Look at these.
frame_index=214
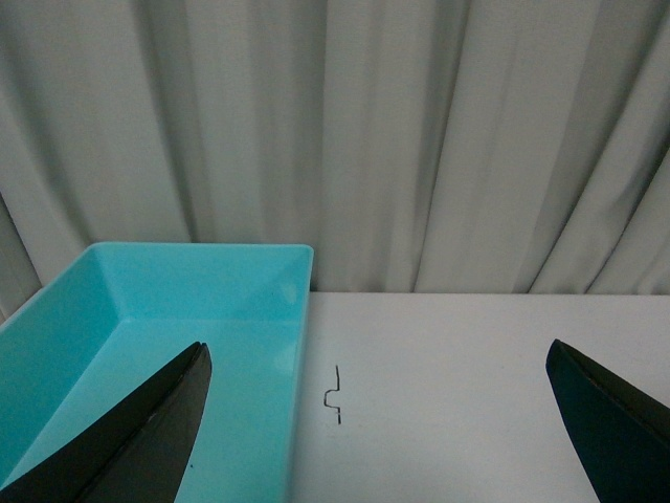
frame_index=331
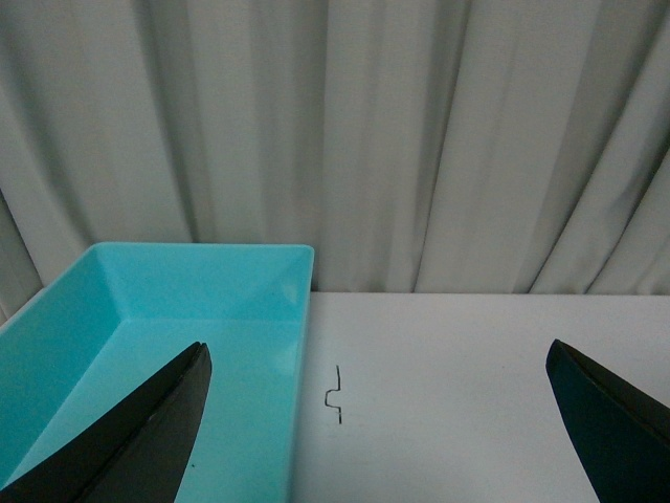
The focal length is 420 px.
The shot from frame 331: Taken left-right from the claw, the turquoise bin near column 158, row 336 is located 208 mm left.
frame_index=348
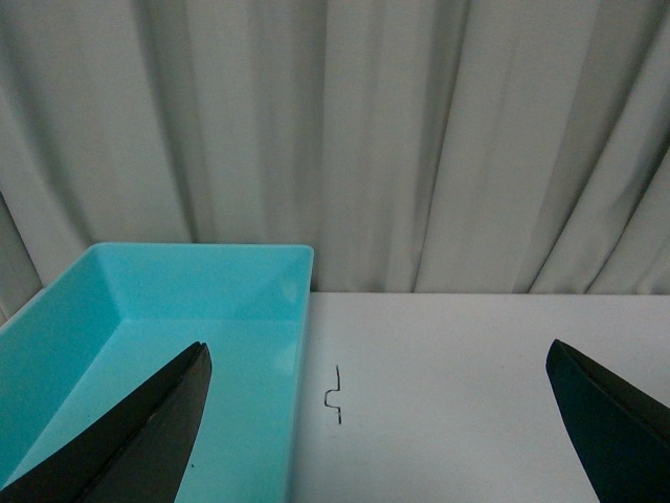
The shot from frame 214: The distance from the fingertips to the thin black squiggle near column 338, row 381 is 341 mm.
